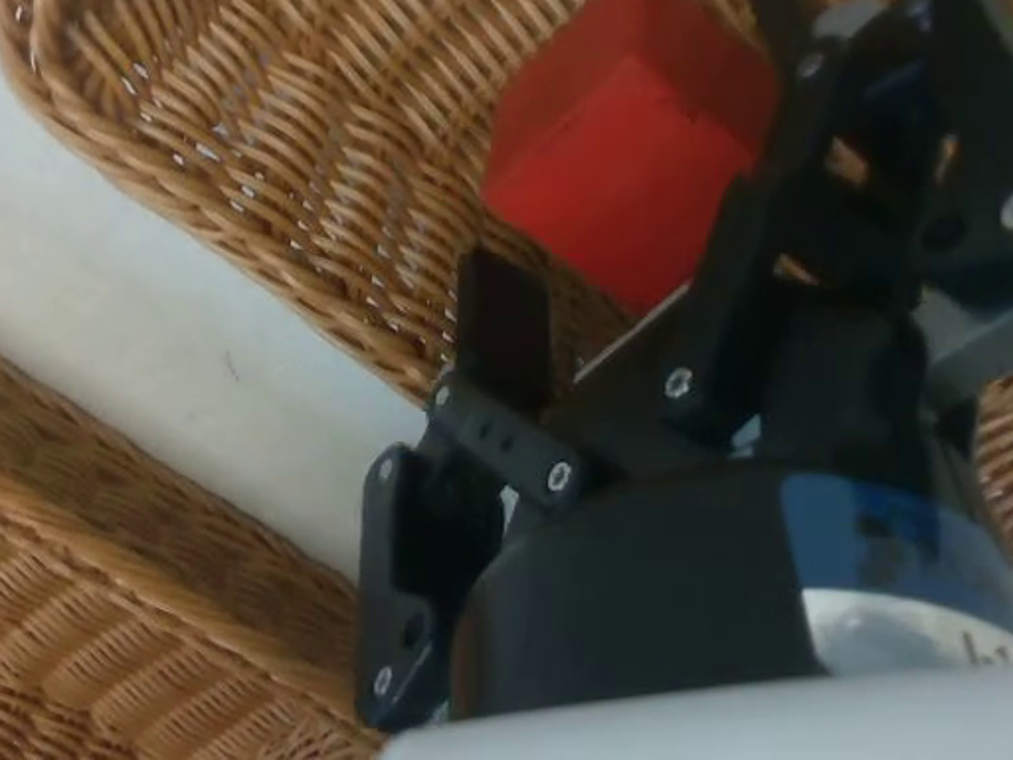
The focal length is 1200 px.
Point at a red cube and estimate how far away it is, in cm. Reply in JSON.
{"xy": [628, 127], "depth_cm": 24.2}
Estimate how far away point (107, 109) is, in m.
0.26
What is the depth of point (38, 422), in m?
0.38
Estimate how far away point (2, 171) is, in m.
0.35
